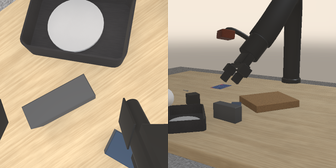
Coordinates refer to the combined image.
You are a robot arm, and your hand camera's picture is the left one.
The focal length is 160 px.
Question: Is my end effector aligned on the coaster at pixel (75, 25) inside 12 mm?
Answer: no

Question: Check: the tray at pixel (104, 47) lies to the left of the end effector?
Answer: no

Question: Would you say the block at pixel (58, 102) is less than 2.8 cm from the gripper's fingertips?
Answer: no

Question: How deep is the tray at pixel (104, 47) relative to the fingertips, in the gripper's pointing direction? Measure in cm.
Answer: 13.5 cm

